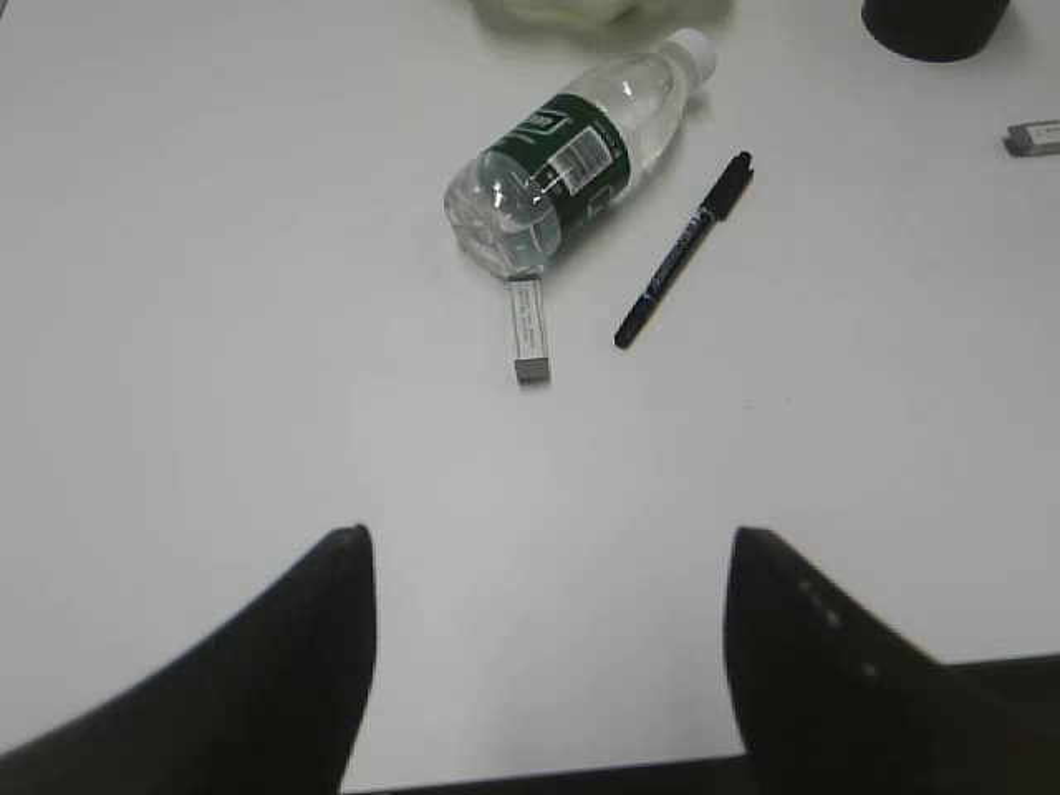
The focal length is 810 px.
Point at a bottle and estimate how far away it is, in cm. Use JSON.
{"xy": [583, 149], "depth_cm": 36.8}
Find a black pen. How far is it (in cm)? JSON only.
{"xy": [719, 202], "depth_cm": 41.4}
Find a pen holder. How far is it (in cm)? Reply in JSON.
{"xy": [918, 28], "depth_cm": 46.5}
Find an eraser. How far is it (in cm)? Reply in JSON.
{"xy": [527, 307], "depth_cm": 38.5}
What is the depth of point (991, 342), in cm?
38.1
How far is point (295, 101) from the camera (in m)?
0.475
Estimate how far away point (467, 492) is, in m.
0.344
